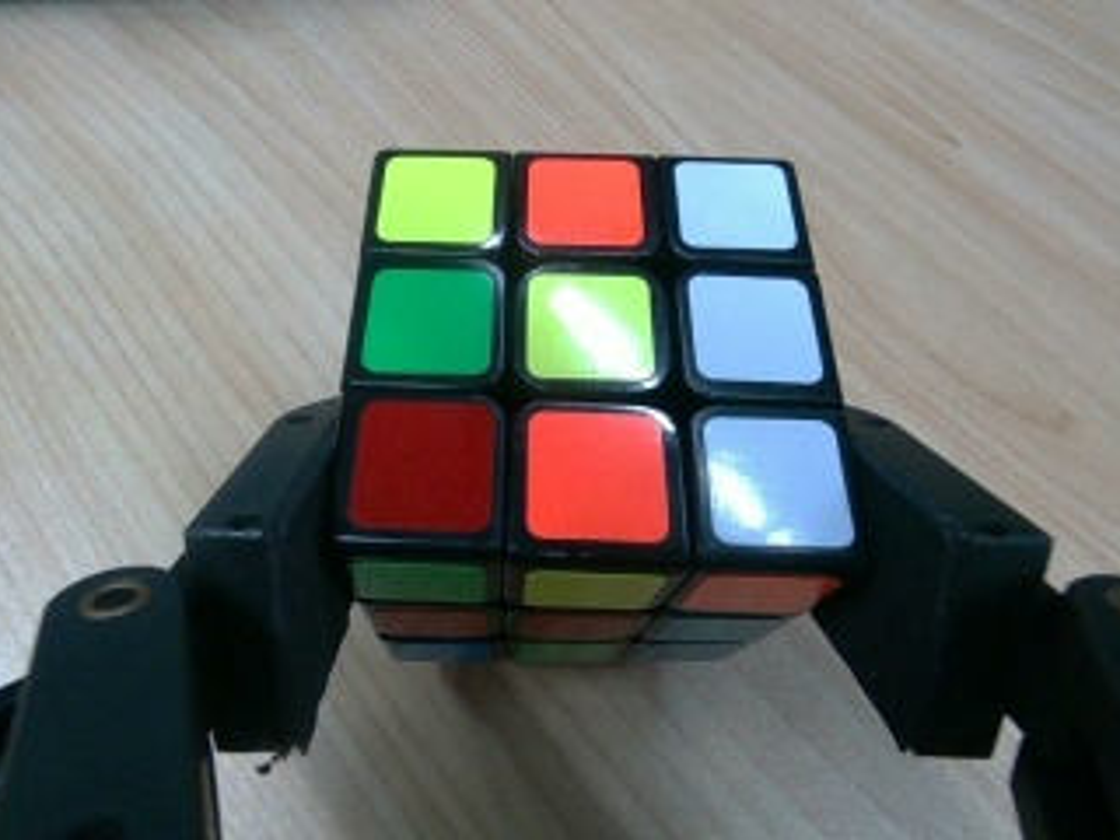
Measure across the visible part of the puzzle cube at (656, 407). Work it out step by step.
Real span ≈ 4.8 cm
Endpoints: (344, 407), (838, 407)
Apparent span = 838 - 344 = 494 px
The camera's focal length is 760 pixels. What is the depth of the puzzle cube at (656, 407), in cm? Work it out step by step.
Depth = focal length * real span / apparent span = 760 * 4.8 / 494 = 7.4 cm
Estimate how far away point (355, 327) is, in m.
0.076
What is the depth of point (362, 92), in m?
0.210
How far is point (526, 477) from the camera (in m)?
0.069
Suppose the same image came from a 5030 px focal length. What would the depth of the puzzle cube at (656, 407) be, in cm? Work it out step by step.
Depth = focal length * real span / apparent span = 5030 * 4.8 / 494 = 48.9 cm
